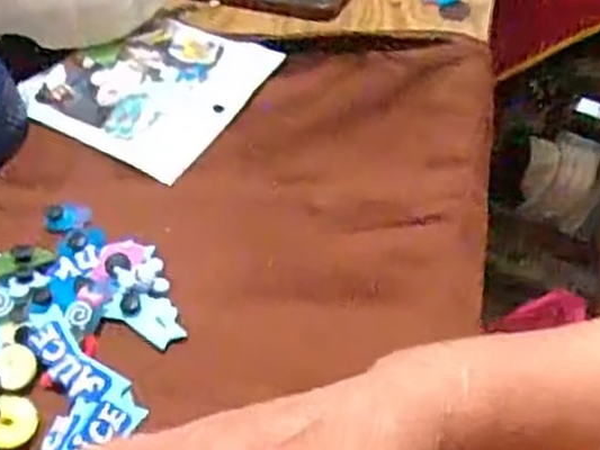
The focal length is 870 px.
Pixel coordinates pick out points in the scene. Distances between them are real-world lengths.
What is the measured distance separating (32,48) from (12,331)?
214mm

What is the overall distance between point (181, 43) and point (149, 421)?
261 mm

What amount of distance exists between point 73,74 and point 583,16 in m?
0.460

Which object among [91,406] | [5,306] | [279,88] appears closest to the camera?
[91,406]

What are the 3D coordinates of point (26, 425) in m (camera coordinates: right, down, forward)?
(-0.122, 0.089, 0.391)

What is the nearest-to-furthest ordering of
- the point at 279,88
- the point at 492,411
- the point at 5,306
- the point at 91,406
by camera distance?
the point at 492,411 < the point at 91,406 < the point at 5,306 < the point at 279,88

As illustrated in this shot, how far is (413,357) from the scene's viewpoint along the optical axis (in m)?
0.333

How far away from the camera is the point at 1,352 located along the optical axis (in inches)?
16.57

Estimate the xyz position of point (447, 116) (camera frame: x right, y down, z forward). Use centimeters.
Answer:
(8.5, -6.3, 50.2)

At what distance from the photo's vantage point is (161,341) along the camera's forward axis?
16.55 inches

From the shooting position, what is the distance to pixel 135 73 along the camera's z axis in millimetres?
542

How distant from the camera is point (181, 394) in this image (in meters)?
0.406

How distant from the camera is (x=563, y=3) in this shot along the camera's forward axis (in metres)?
0.760

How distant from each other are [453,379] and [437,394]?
0.011m

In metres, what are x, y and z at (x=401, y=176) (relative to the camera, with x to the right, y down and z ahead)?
(0.056, -0.027, 0.482)

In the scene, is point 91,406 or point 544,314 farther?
point 544,314

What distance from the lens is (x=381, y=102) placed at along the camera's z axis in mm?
521

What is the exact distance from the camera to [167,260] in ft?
1.478

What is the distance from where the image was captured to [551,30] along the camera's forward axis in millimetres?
779

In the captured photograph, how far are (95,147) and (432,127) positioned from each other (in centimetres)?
20.0

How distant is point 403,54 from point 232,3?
0.466ft

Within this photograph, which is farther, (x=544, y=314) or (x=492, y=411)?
(x=544, y=314)
